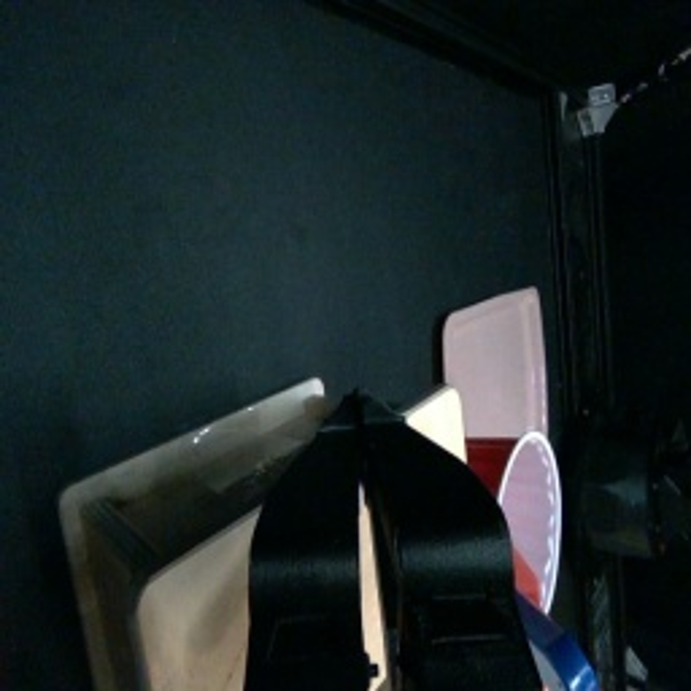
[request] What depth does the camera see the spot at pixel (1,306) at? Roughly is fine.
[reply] About 16 centimetres.
